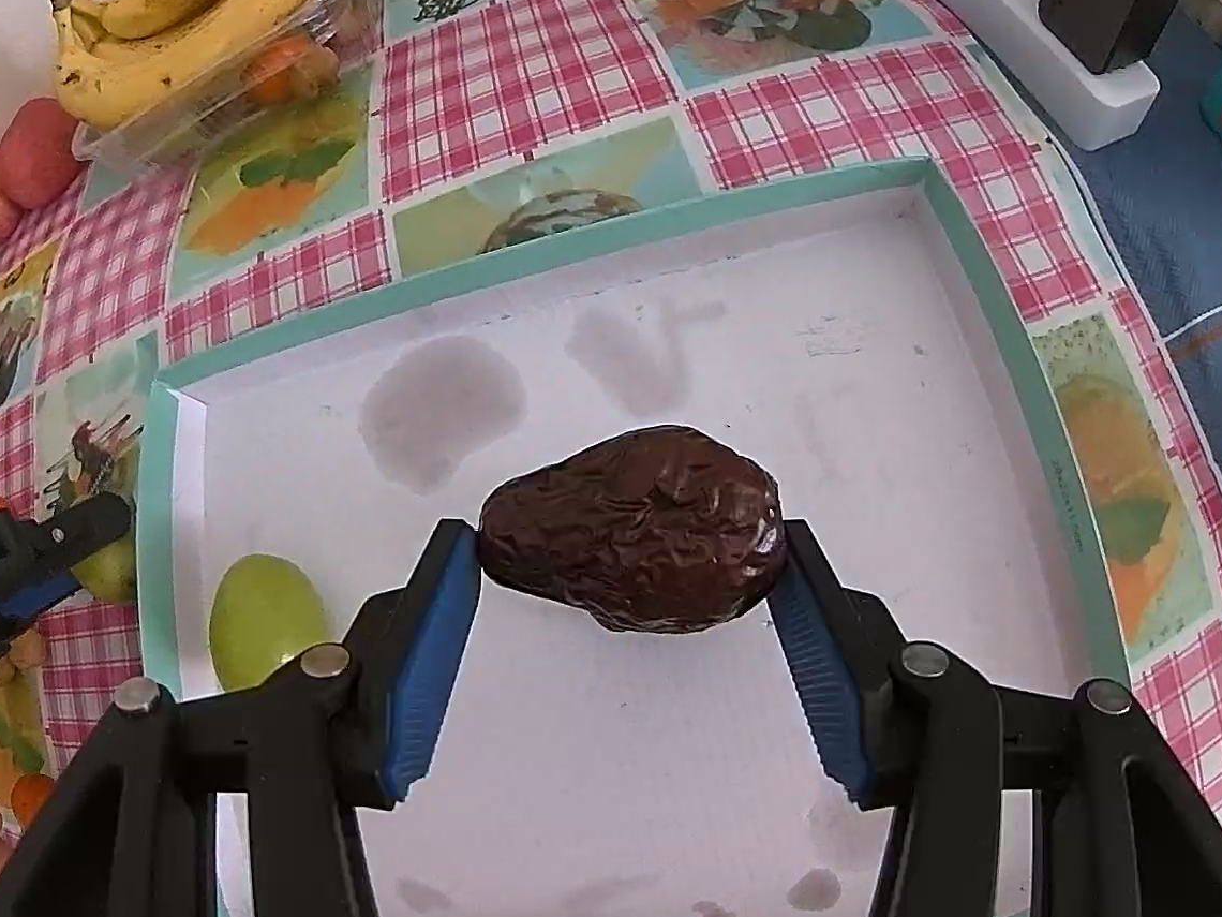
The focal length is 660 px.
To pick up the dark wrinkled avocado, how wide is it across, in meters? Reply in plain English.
I'd estimate 0.033 m.
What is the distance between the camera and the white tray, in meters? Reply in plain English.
0.153 m.
